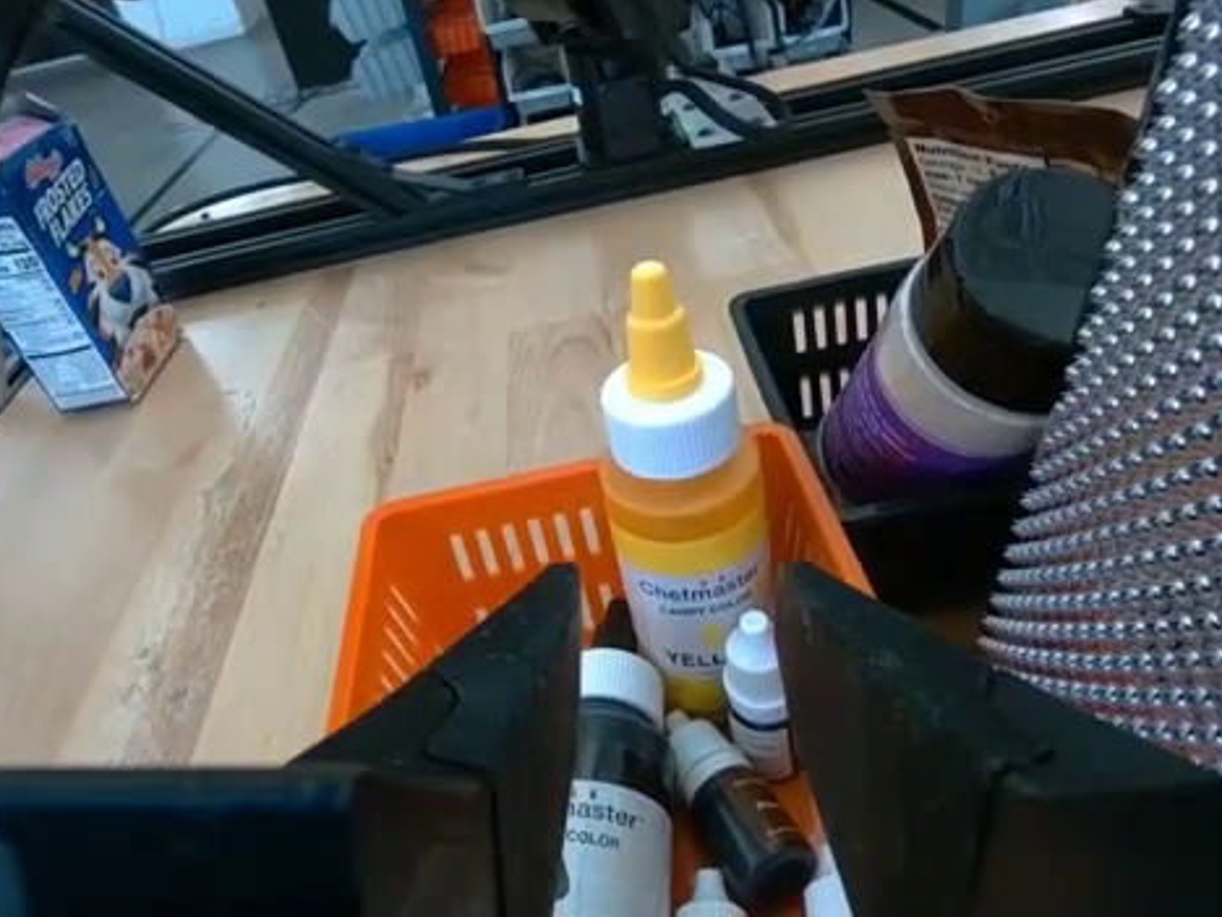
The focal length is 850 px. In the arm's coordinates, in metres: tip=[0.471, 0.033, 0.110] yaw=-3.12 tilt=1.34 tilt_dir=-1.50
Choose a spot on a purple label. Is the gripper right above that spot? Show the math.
Purple label: at (904, 432)
Spot straight below the gripper: below the image
Offset right in the image ≈ 0.054 m
Offset up in the image ≈ 0.081 m
Image right, in the arm's axes = (cos(yaw), sin(yaw)) = (cos(-3.12), sin(-3.12)) = (-1.000, -0.022)
Image up, in the arm's axes = (-sin(yaw), cos(yaw)) = (0.022, -1.000)
Move = offset right * image right + offset up * image up = 0.054 * (-1.000, -0.022) + 0.081 * (0.022, -1.000) = (-0.052, -0.082) m
Target = tip + move = (0.471, 0.033) + (-0.052, -0.082) = (0.419, -0.049) m
Distance to move = sqrt((-0.052)^2 + (-0.082)^2) = 0.097 m
Lined up (within 0.02 m)? 0.097 >= 0.02, so no
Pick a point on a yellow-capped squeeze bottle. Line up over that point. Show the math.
Yellow-capped squeeze bottle: at (674, 500)
Spot straight below the gripper: below the image
Offset right in the image ≈ 0.000 m
Offset up in the image ≈ 0.056 m
Image right, in the arm's axes = (cos(yaw), sin(yaw)) = (cos(-3.12), sin(-3.12)) = (-1.000, -0.022)
Image up, in the arm's axes = (-sin(yaw), cos(yaw)) = (0.022, -1.000)
Move = offset right * image right + offset up * image up = 0.000 * (-1.000, -0.022) + 0.056 * (0.022, -1.000) = (0.001, -0.056) m
Target = tip + move = (0.471, 0.033) + (0.001, -0.056) = (0.472, -0.023) m
Distance to move = sqrt(0.001^2 + (-0.056)^2) = 0.056 m
Lined up before moving (within 0.02 m)? 0.056 >= 0.02, so no
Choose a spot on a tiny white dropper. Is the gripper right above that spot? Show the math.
Tiny white dropper: at (755, 688)
Spot straight below the gripper: below the image
Offset right in the image ≈ 0.010 m
Offset up in the image ≈ 0.043 m
Image right, in the arm's axes = (cos(yaw), sin(yaw)) = (cos(-3.12), sin(-3.12)) = (-1.000, -0.022)
Image up, in the arm's axes = (-sin(yaw), cos(yaw)) = (0.022, -1.000)
Move = offset right * image right + offset up * image up = 0.010 * (-1.000, -0.022) + 0.043 * (0.022, -1.000) = (-0.009, -0.043) m
Target = tip + move = (0.471, 0.033) + (-0.009, -0.043) = (0.462, -0.010) m
Distance to move = sqrt((-0.009)^2 + (-0.043)^2) = 0.044 m
Lined up (within 0.02 m)? 0.044 >= 0.02, so no
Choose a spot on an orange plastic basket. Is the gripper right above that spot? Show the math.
Orange plastic basket: at (439, 557)
Spot straight below the gripper: below the image
Offset right in the image ≈ -0.065 m
Offset up in the image ≈ 0.091 m
Image right, in the arm's axes = (cos(yaw), sin(yaw)) = (cos(-3.12), sin(-3.12)) = (-1.000, -0.022)
Image up, in the arm's axes = (-sin(yaw), cos(yaw)) = (0.022, -1.000)
Move = offset right * image right + offset up * image up = -0.065 * (-1.000, -0.022) + 0.091 * (0.022, -1.000) = (0.067, -0.090) m
Target = tip + move = (0.471, 0.033) + (0.067, -0.090) = (0.538, -0.057) m
Distance to move = sqrt(0.067^2 + (-0.090)^2) = 0.112 m
Lined up (within 0.02 m)? 0.112 >= 0.02, so no
